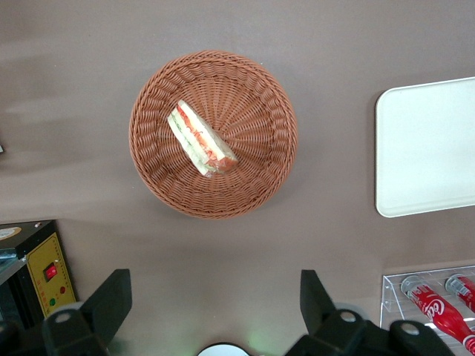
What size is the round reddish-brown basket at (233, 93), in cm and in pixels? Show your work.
Real size ≈ 28.9 cm
Edge pixels: (153, 75), (272, 194)
Apparent size = √((272 − 153)² + (194 − 75)²) = 168 px
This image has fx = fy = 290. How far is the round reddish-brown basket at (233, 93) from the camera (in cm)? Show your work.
Depth = focal length × real size ÷ apparent size = 290 × 28.9 ÷ 168 = 49.9 cm
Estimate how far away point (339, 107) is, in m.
0.550
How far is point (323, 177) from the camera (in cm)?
58.9
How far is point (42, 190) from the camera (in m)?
0.571
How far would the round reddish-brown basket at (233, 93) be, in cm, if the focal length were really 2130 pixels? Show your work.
Depth = focal length × real size ÷ apparent size = 2130 × 28.9 ÷ 168 = 366.4 cm
